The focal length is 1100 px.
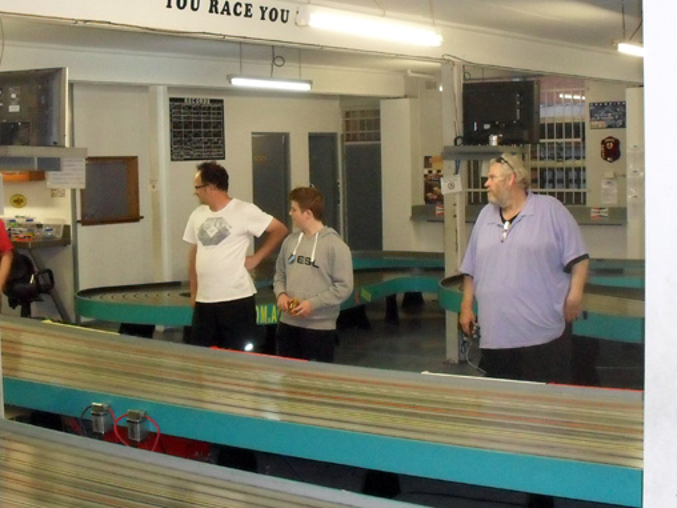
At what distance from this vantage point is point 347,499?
2921mm

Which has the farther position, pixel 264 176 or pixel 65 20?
pixel 264 176

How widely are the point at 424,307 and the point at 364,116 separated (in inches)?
142

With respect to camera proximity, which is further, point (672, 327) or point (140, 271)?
point (140, 271)

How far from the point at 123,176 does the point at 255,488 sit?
9.14m

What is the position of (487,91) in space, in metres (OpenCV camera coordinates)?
(1.12, -1.23, 8.31)

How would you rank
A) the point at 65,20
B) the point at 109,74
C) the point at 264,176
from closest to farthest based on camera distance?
the point at 65,20
the point at 109,74
the point at 264,176

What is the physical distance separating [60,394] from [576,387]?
2022 millimetres

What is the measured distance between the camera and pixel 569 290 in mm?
4457

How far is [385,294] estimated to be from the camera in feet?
32.4

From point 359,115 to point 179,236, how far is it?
3713 millimetres

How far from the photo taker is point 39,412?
5.79 metres

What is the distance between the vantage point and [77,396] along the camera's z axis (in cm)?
438

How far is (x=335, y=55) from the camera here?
11389 mm

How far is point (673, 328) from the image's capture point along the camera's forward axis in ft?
6.53

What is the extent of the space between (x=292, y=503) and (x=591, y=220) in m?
10.7

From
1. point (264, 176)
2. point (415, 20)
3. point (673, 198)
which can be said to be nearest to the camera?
point (673, 198)

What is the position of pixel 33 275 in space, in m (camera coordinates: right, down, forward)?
(-2.81, 0.20, 10.30)

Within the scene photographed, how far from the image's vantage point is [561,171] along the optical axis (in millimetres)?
13467

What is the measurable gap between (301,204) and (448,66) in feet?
10.6

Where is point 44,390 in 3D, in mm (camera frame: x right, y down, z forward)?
(-1184, 548, 4493)

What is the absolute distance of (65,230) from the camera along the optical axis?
1120 centimetres
